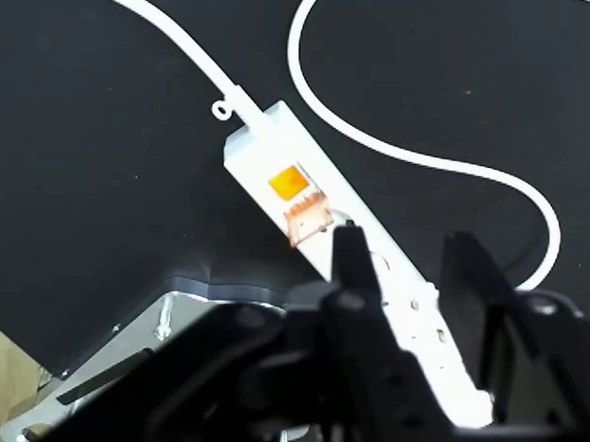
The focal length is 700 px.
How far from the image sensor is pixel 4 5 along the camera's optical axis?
0.419 metres

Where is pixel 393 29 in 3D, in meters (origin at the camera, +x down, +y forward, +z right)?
(-0.121, 0.437, 0.062)

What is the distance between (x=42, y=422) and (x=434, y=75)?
1.401 ft

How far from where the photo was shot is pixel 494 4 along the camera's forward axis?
432mm

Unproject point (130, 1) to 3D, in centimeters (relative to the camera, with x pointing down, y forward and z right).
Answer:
(-13.3, 41.4, -9.9)

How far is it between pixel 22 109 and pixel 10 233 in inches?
3.96

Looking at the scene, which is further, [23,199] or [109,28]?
[23,199]

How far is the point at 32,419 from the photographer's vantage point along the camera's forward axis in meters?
0.589

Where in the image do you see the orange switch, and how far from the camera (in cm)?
(290, 182), 45.6 cm

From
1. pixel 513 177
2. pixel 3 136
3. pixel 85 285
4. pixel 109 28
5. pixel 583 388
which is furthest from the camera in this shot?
pixel 85 285

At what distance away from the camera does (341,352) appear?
0.351 ft

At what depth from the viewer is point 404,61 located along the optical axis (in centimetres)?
45.0

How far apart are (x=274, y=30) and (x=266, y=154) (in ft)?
0.256

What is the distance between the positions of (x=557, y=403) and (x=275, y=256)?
428 millimetres

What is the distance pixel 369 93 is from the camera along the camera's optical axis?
1.510 feet

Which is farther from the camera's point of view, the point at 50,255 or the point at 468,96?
the point at 50,255

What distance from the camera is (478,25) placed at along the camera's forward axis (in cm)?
43.8

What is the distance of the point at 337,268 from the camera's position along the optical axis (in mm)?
152
